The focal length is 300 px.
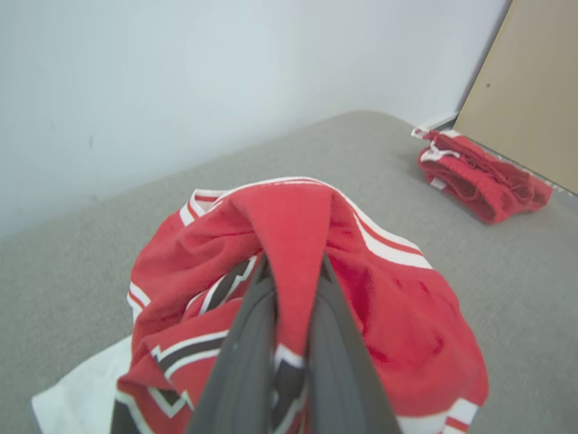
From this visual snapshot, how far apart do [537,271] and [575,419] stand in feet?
0.486

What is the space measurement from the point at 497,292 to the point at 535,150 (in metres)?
1.020

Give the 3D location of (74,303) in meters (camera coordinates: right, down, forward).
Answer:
(-0.179, 0.072, 0.233)

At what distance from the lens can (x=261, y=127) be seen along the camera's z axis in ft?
1.989

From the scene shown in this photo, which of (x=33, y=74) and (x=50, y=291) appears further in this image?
(x=33, y=74)

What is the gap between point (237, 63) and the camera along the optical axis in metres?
0.502

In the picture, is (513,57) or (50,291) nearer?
(50,291)

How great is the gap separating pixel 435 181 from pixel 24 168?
550mm

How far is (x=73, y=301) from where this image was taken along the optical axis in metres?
0.234

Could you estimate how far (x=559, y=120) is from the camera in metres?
0.910

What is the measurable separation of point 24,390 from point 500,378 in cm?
35.8

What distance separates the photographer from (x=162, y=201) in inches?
13.33

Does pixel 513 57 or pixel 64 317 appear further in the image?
pixel 513 57

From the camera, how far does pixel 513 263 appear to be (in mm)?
311

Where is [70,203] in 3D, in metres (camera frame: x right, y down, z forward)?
(-0.336, -0.021, 0.437)

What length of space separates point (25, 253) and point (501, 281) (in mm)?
479

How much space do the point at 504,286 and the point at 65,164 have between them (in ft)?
1.881

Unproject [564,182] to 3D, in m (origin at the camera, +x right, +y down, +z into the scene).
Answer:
(0.944, -0.118, 0.960)

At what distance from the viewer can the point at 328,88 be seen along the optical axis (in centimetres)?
66.4

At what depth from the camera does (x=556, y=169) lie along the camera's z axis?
96.7cm

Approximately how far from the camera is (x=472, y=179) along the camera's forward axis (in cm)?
33.9

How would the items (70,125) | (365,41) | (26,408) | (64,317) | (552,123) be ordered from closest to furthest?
1. (26,408)
2. (64,317)
3. (70,125)
4. (365,41)
5. (552,123)

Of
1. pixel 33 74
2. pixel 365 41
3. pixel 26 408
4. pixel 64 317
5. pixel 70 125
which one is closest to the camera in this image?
pixel 26 408
